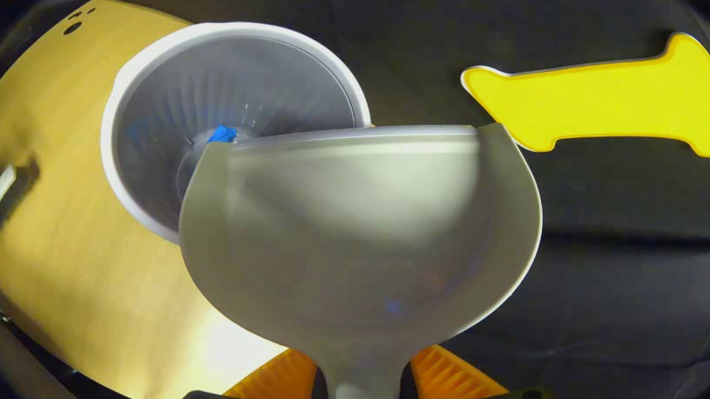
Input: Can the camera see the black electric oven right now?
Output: No
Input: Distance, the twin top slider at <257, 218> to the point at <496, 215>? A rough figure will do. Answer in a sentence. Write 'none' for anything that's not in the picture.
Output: none
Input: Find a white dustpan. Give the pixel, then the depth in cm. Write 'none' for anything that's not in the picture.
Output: <362, 234>, 17 centimetres
